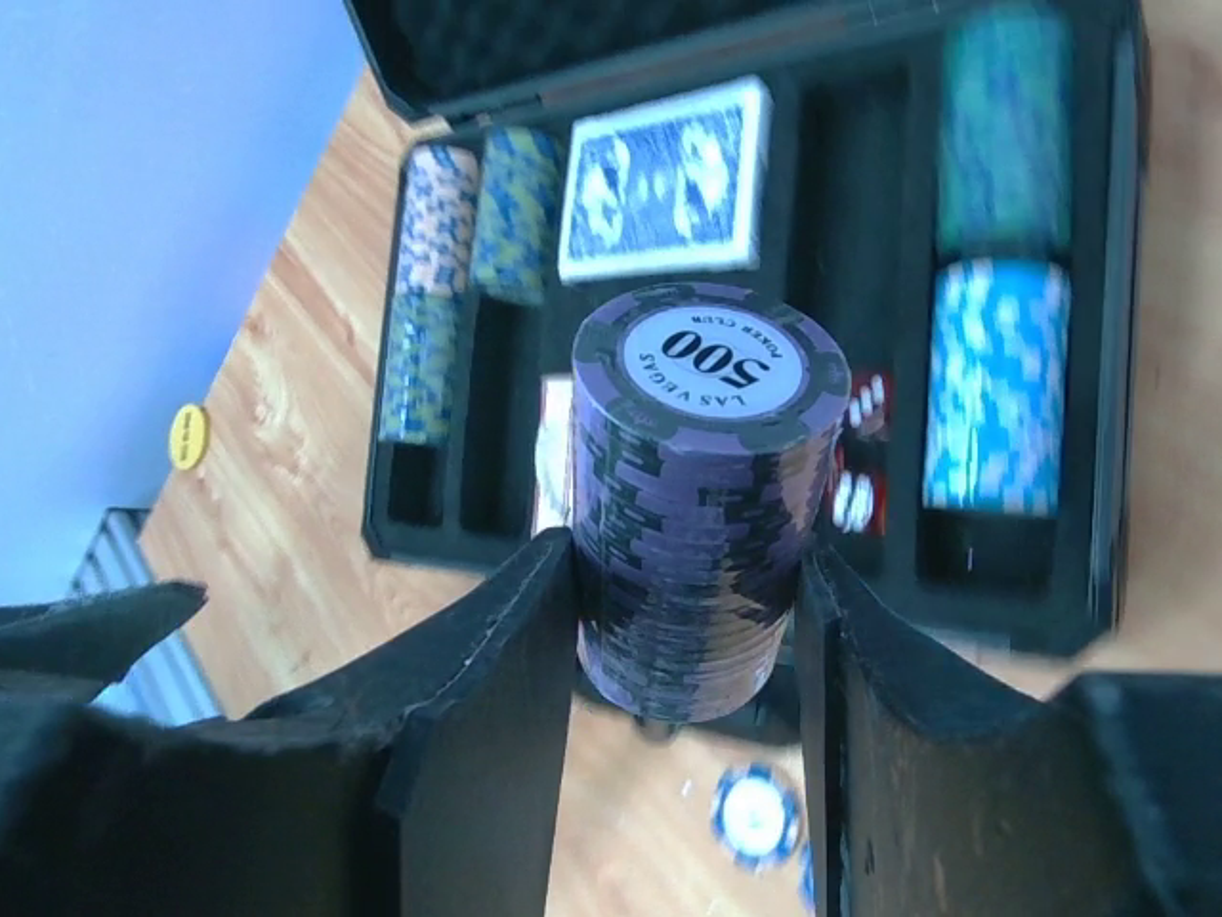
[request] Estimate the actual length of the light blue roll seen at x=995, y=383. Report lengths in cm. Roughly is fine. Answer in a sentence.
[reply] The longest side of the light blue roll seen at x=995, y=383 is approximately 7cm.
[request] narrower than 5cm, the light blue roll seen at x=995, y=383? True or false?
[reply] True
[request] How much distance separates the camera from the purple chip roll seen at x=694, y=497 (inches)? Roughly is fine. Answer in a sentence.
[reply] The range from the camera to the purple chip roll seen at x=694, y=497 is 4in.
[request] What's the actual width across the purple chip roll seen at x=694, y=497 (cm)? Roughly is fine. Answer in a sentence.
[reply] The breadth of the purple chip roll seen at x=694, y=497 is about 4cm.
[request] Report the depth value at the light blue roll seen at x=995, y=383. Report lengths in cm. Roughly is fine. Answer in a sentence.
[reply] The z-distance from the camera to the light blue roll seen at x=995, y=383 is 23cm.
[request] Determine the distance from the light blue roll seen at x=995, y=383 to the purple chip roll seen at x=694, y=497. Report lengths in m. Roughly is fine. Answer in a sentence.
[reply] The light blue roll seen at x=995, y=383 and the purple chip roll seen at x=694, y=497 are 0.15m apart.
